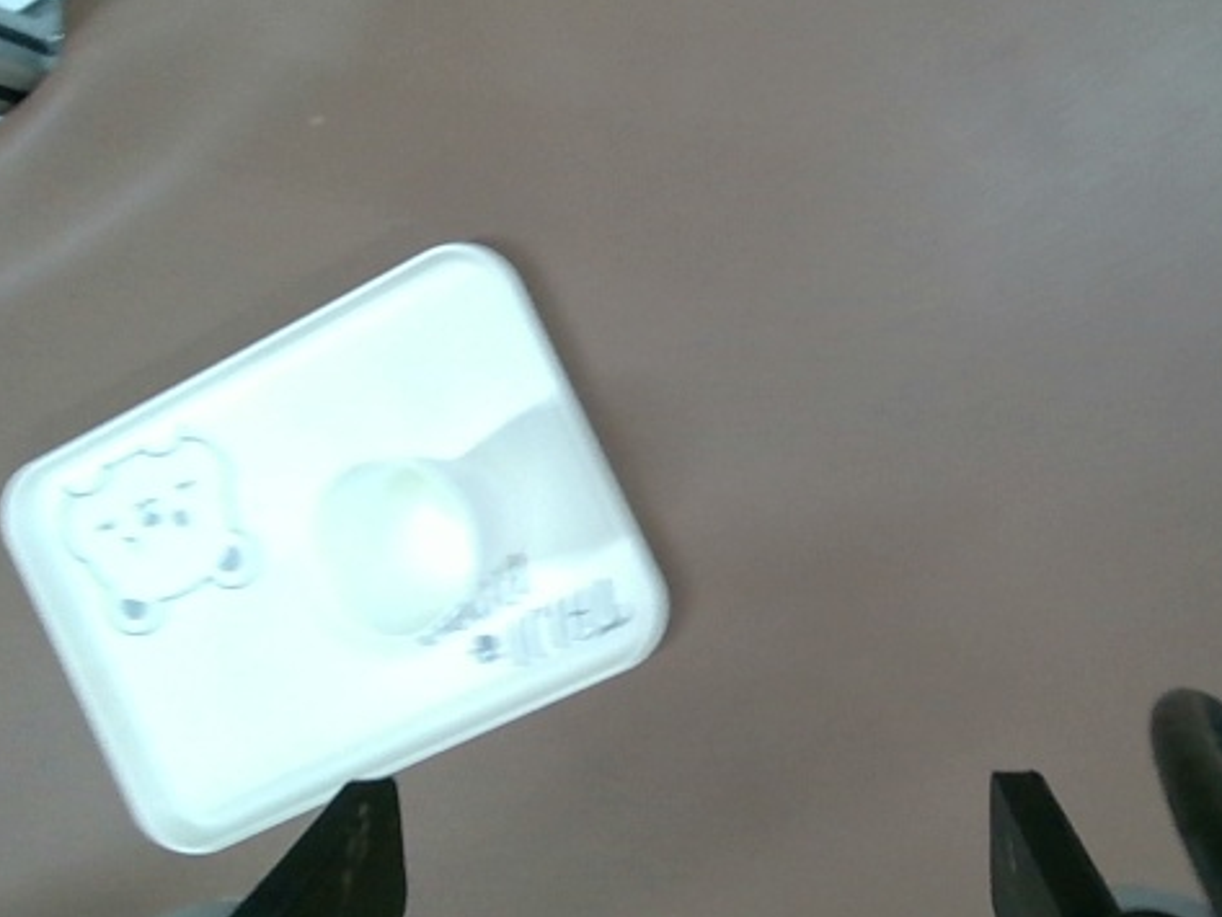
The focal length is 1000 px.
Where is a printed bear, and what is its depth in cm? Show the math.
Location: (153, 530)
Endpoints: (123, 457), (190, 591)
Span in the image = √((190 − 123)² + (591 − 457)²) = 150 px
True span ≈ 7.8 cm
Distance = focal length × true span / span in the image = 1000 × 7.8 / 150 = 52.0 cm
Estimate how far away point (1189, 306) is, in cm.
43.8
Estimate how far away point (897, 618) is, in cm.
46.6
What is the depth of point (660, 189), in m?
0.467
